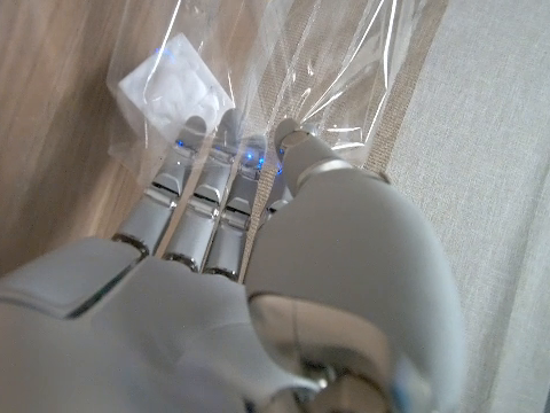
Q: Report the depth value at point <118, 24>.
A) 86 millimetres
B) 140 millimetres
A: B) 140 millimetres
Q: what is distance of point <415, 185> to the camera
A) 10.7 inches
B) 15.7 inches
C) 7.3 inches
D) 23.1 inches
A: D) 23.1 inches
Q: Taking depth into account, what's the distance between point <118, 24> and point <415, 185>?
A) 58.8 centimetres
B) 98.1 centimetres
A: A) 58.8 centimetres
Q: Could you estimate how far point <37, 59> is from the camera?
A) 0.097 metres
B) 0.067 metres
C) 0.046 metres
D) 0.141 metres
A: A) 0.097 metres
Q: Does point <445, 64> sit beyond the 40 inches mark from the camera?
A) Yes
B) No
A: B) No
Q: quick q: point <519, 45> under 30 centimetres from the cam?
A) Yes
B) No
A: B) No
